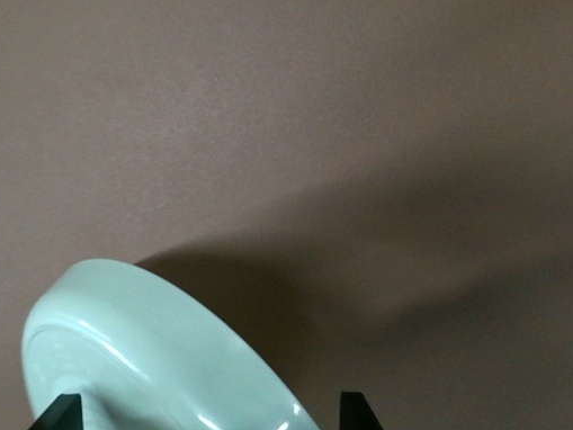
The plate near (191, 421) sits five centimetres from the gripper's fingertips.
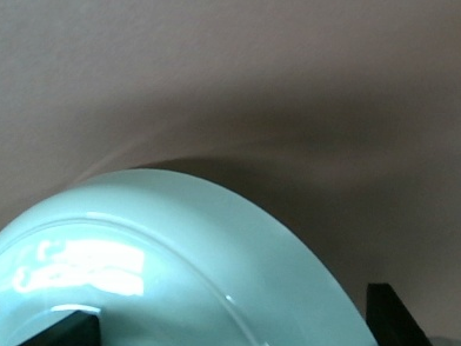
The plate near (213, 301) sits four centimetres from the gripper's fingertips.
